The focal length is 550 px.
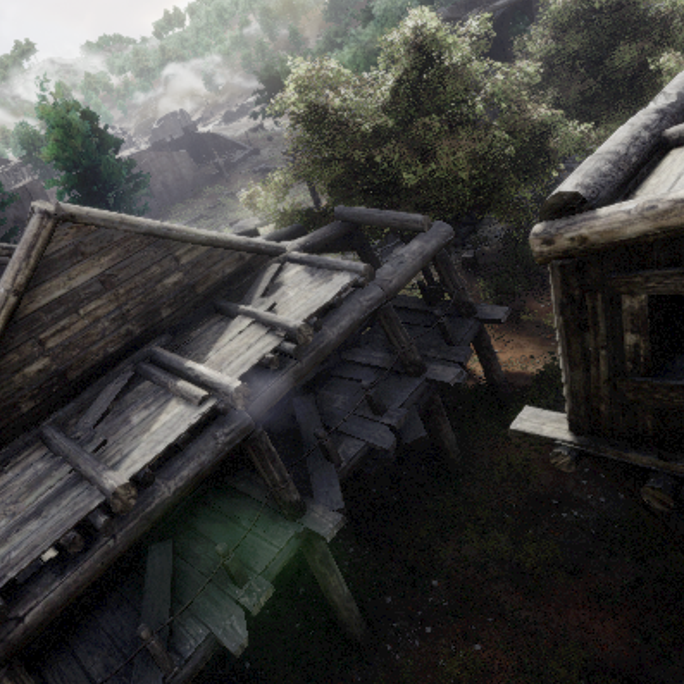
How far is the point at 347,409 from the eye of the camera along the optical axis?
1202cm

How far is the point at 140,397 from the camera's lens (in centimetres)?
908

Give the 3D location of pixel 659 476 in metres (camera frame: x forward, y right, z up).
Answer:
(6.54, 3.26, -1.37)

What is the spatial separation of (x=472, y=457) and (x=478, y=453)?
0.59 ft

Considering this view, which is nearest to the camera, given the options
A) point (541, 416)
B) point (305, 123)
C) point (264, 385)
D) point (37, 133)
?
point (541, 416)

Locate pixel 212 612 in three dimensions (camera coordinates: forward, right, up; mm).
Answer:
(8630, -2020, -4088)

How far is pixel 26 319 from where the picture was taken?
8506 mm

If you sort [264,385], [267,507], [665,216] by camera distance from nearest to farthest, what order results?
[665,216], [264,385], [267,507]

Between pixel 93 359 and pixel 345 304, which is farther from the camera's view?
pixel 345 304

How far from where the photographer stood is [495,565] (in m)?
11.7

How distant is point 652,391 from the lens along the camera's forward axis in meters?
6.25

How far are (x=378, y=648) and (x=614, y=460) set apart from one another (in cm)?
639

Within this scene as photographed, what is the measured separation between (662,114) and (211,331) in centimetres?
769

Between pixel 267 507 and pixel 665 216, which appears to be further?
pixel 267 507

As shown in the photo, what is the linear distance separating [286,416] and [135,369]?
397 cm

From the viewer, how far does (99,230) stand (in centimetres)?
920

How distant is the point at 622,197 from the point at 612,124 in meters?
13.9

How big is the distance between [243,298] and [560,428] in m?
6.33

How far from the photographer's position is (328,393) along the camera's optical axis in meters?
12.8

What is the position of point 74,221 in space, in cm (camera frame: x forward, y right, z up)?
(885, -464, 209)

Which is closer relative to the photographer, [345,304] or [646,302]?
[646,302]

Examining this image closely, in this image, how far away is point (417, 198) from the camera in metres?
15.3

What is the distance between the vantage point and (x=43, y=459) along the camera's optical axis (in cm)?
822
